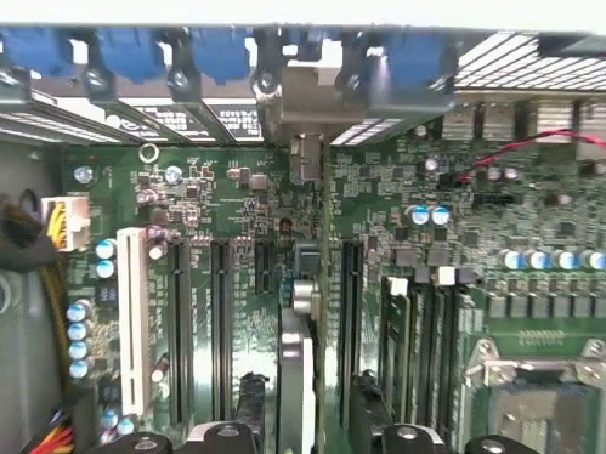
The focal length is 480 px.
Prompt: Which sits closer to the camera, the gpu at (x=292, y=374) or the green motherboard at (x=479, y=239), in this frame?
1) the green motherboard 2) the gpu
Response: 2)

Prompt: I want the one farther from the camera, the spot at pixel (x=28, y=408) or the spot at pixel (x=328, y=21).
1) the spot at pixel (x=28, y=408) 2) the spot at pixel (x=328, y=21)
Response: 1)

Prompt: Give me the direct distance from the green motherboard at (x=479, y=239) to the gpu at (x=292, y=374).
1) 12 cm 2) 23 cm
Response: 1)

Prompt: How far away from the viewer does the spot at pixel (x=543, y=429) sit?
1) 38 cm 2) 24 cm
Response: 2)

Prompt: Depth to the spot at pixel (x=572, y=295), please.
1) 24 cm 2) 11 cm
Response: 1)

